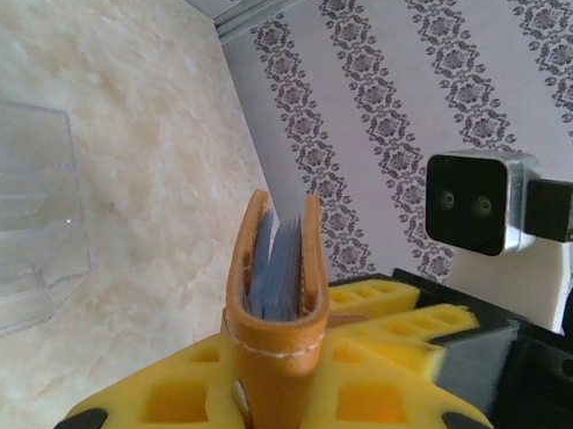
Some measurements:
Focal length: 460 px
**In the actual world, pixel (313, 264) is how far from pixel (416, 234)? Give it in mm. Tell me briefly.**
Around 687 millimetres.

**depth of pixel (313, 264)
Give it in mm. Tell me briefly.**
Roughly 78 millimetres from the viewpoint.

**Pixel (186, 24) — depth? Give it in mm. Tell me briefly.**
About 658 millimetres.

